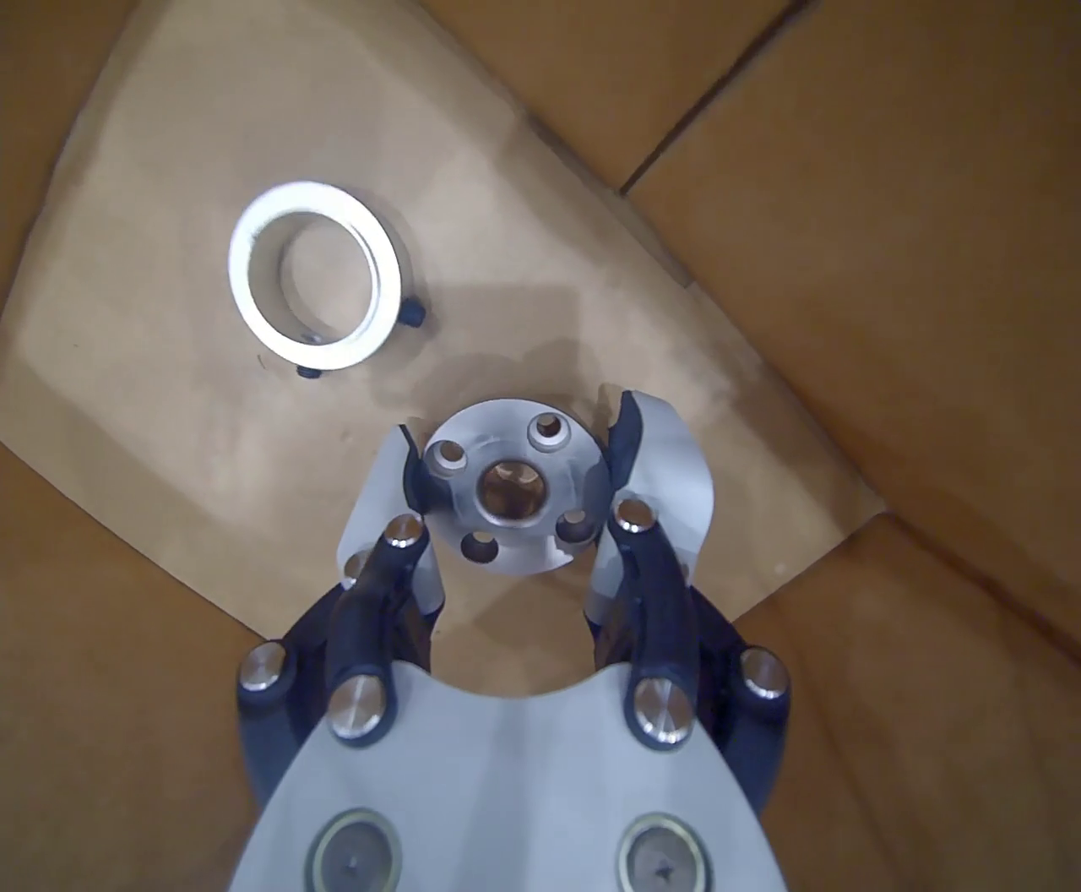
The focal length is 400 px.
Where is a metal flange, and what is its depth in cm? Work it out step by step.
Location: (516, 489)
Endpoints: (514, 399), (521, 574)
Apparent size = √((521 − 514)² + (574 − 399)²) = 175 px
Actual size ≈ 5.1 cm
Depth = focal length × actual size / apparent size = 400 × 5.1 / 175 = 11.7 cm
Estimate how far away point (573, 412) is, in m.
0.132
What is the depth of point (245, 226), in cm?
10.5
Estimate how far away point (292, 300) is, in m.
0.121
